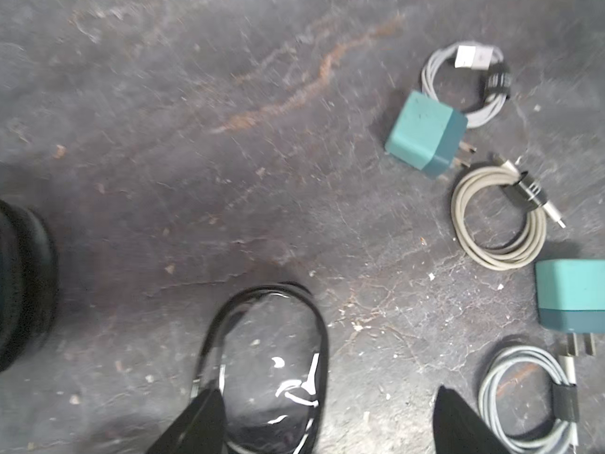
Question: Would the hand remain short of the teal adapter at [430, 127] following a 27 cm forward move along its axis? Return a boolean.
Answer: false

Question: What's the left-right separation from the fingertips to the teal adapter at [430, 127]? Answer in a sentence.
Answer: The left/right displacement of the teal adapter at [430, 127] relative to the tool tip is 7.5 cm right.

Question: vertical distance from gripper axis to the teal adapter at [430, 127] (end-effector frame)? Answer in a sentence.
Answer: Aligning the fingers with the teal adapter at [430, 127], as seen in the wrist camera, takes a vertical move of 4.8 cm up.

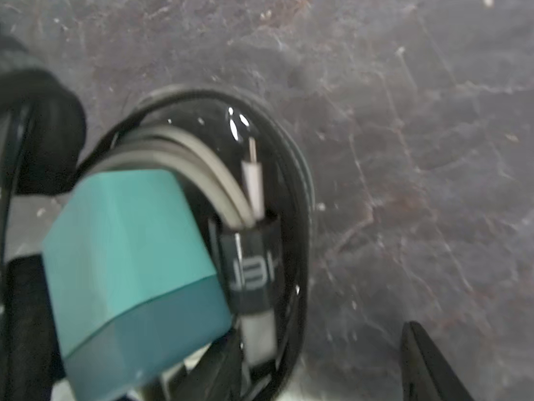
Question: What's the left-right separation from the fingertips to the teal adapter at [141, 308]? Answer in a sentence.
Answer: The left/right displacement of the teal adapter at [141, 308] relative to the tool tip is 3.8 cm left.

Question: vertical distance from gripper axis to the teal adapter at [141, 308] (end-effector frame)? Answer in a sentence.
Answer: Aligning the fingers with the teal adapter at [141, 308], as seen in the wrist camera, takes a vertical move of 3.1 cm up.

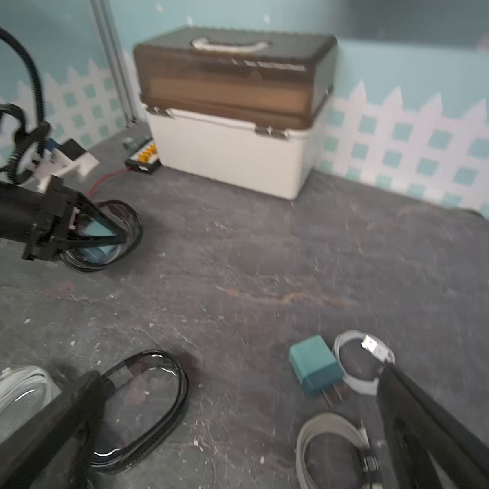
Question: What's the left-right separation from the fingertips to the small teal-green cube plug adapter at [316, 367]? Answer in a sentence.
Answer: The left/right displacement of the small teal-green cube plug adapter at [316, 367] relative to the tool tip is 8.0 cm right.

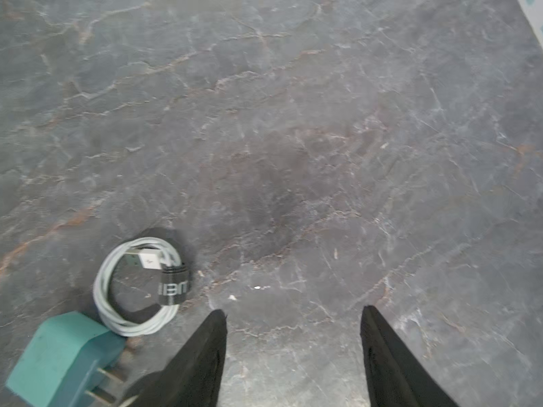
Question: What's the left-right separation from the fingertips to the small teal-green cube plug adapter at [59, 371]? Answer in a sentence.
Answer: The left/right displacement of the small teal-green cube plug adapter at [59, 371] relative to the tool tip is 14.0 cm left.

